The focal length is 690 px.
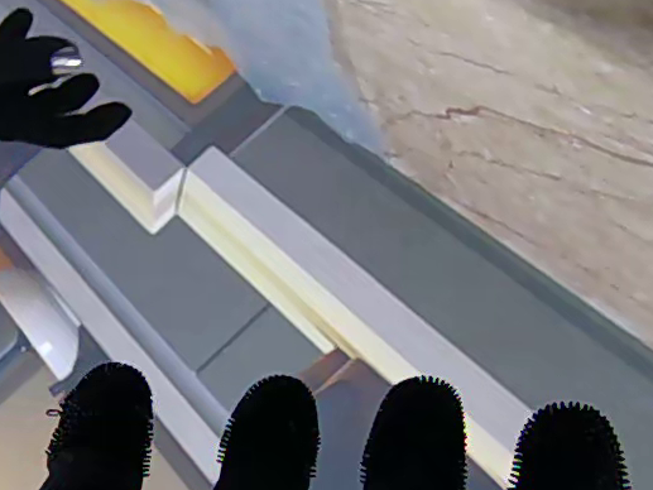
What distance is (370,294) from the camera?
56.1cm

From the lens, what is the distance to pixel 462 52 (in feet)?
1.24

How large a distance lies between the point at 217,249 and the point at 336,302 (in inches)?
4.65

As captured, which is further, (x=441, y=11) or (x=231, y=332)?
(x=231, y=332)

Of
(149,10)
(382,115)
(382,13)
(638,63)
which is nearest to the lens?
(638,63)

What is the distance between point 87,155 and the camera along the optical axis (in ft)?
2.24

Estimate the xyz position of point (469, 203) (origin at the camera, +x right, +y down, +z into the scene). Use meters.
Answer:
(0.101, -0.028, 0.547)

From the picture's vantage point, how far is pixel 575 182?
1.319ft

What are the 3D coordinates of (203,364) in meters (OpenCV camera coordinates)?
(-0.101, 0.098, 0.557)

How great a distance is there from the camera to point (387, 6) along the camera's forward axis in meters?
0.40

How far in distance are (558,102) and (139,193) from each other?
1.337ft

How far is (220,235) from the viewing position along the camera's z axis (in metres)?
0.61

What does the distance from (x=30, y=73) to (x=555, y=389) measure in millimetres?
401

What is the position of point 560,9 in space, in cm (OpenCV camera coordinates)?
(8.6, -8.8, 29.6)

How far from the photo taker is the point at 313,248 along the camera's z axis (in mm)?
588

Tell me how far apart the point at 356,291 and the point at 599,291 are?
0.17 metres

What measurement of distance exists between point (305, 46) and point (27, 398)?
37.6 centimetres

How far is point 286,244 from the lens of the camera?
23.35 inches

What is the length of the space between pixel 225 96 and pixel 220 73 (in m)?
0.03

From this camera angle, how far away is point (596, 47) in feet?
0.98

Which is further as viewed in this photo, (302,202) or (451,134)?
(302,202)

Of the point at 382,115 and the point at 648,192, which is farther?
the point at 382,115

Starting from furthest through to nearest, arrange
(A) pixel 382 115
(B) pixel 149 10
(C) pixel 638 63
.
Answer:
(B) pixel 149 10
(A) pixel 382 115
(C) pixel 638 63
